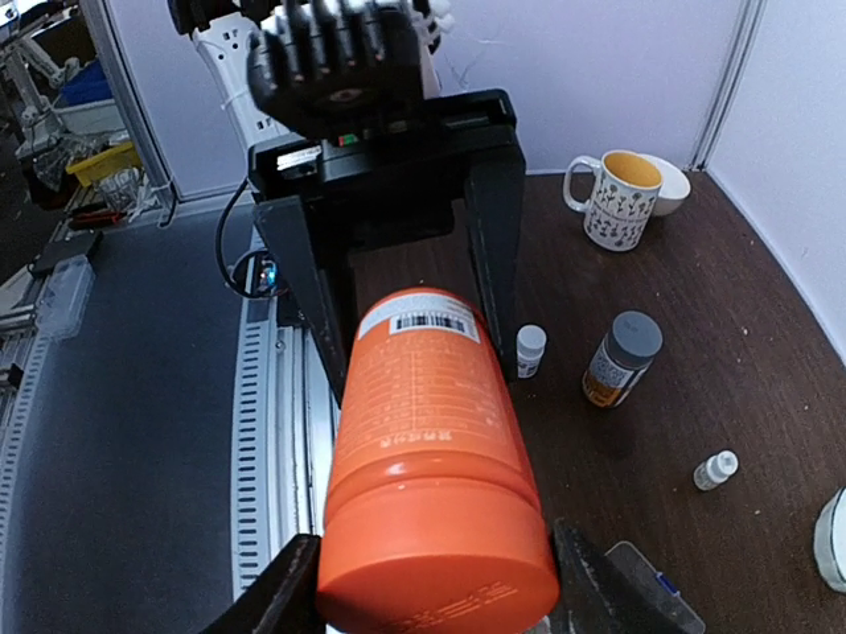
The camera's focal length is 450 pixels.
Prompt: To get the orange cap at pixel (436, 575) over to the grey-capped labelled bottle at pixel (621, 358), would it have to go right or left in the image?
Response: Right

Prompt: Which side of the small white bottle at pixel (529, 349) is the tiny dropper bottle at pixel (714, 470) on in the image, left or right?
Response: Right

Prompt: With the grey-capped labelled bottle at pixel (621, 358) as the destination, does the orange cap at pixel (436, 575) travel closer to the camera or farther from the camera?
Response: Farther

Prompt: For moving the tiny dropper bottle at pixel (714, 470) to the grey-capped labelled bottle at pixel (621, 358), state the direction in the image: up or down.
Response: Up

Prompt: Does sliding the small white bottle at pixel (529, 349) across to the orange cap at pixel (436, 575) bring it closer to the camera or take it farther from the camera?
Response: Closer

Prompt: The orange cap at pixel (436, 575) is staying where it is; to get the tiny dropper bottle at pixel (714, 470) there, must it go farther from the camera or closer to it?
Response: Closer

